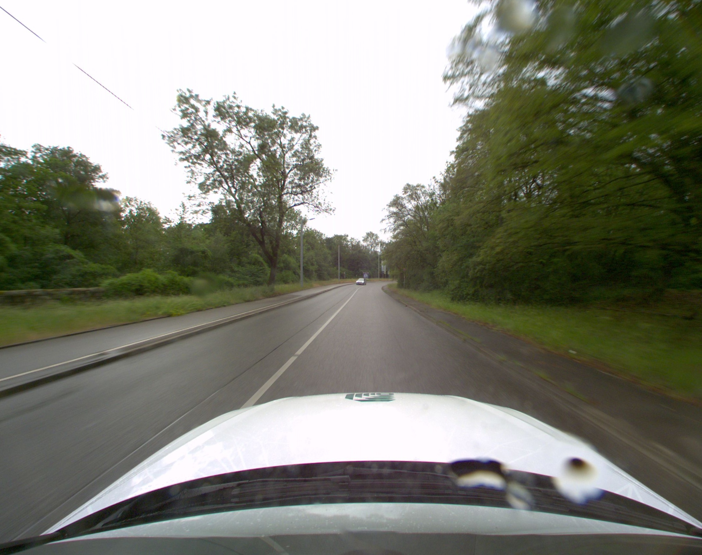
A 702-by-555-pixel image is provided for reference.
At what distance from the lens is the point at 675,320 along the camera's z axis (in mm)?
9689

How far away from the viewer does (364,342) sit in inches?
294

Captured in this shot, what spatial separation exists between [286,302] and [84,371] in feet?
46.3

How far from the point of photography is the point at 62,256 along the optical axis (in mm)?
25010

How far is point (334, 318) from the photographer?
1247 cm

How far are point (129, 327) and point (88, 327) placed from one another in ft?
3.14

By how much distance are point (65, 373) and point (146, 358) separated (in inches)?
48.4

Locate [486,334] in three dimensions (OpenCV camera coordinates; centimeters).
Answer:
(356, 149, 762)

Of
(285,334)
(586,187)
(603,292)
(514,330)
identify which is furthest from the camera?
(603,292)

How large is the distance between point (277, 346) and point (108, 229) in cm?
4139

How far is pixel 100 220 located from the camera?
36.4 metres

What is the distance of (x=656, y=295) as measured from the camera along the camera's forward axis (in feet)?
38.3

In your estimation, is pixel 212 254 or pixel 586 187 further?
pixel 212 254

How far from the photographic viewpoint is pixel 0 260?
18.7 m

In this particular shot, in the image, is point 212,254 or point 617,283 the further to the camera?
point 212,254

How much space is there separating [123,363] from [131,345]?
1.35 metres

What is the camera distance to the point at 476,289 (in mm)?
16960

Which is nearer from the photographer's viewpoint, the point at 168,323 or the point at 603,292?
the point at 168,323

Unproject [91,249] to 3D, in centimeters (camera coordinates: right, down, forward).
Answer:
(-3229, -340, 3883)

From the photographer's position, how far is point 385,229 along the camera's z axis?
38.0 m

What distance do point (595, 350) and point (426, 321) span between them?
6.38 metres

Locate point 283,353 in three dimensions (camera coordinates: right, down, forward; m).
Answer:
(-1.42, 1.59, 6.37)

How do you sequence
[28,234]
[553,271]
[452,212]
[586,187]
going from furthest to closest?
[28,234] → [452,212] → [553,271] → [586,187]
